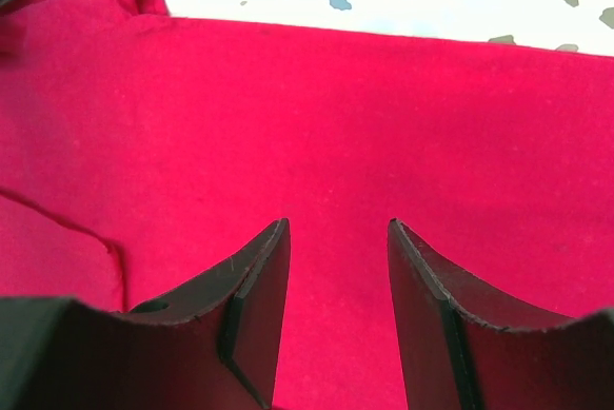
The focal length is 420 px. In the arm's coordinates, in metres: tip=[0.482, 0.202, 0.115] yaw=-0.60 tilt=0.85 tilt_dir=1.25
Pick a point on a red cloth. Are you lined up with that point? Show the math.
Red cloth: pixel (160, 134)
Where the gripper would land if lowered vertically: (389, 200)
Gap right in the picture ≈ -0.157 m
Gap up in the picture ≈ 0.039 m
Picture right, in the arm's axes = (cos(yaw), sin(yaw)) = (cos(-0.60), sin(-0.60)) = (0.825, -0.565)
Picture up, in the arm's axes = (-sin(yaw), cos(yaw)) = (0.565, 0.825)
Move = gap right × picture right + gap up × picture up = -0.157 × (0.825, -0.565) + 0.039 × (0.565, 0.825) = (-0.107, 0.121) m
Goal = tip + move = (0.482, 0.202) + (-0.107, 0.121) = (0.375, 0.323) m
Distance to move = √((-0.107)² + 0.121²) = 0.162 m
Lined up (within 0.02 m)? 0.162 ≥ 0.02, so no
